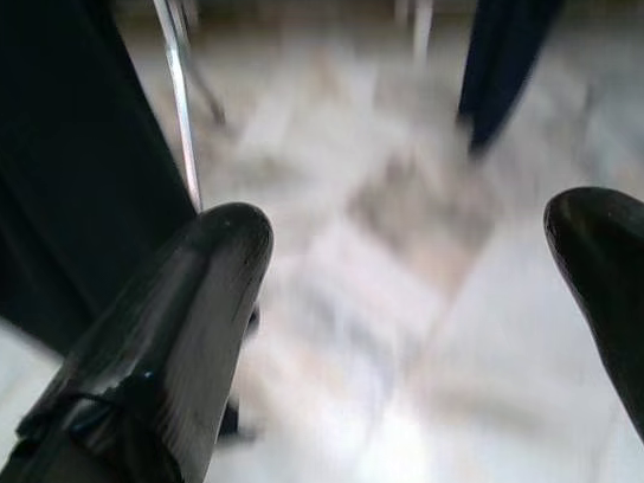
Q: How far from the camera would you say the spot at (x=458, y=401) is?
A: 76.4 centimetres
Q: Which is more close to camera, the spot at (x=403, y=354) or the spot at (x=560, y=221)?
A: the spot at (x=560, y=221)
Q: What depth does the camera see the spot at (x=504, y=384) at?
A: 78.2 centimetres
Q: Quick one: the spot at (x=409, y=414) or the spot at (x=401, y=296), which is farther out from the camera?
A: the spot at (x=401, y=296)
Q: How far off is the spot at (x=448, y=307) from whoever took this picture?
A: 87.4 centimetres
